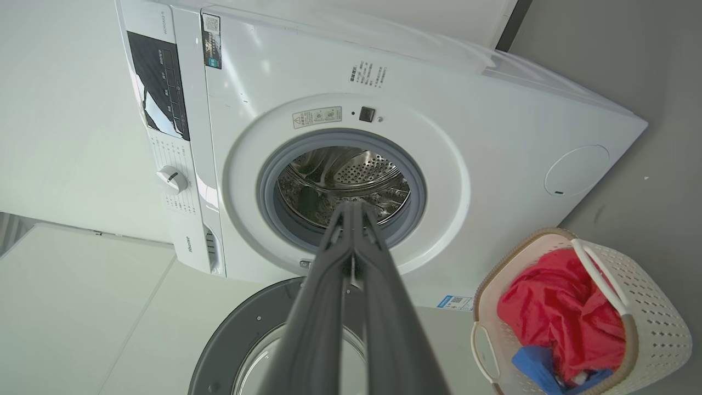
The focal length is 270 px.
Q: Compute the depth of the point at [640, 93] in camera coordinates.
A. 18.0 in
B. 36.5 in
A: A. 18.0 in
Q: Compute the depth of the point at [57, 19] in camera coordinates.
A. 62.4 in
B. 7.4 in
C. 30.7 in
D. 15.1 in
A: C. 30.7 in
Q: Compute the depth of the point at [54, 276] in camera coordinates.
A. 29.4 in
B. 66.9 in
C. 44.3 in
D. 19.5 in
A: C. 44.3 in
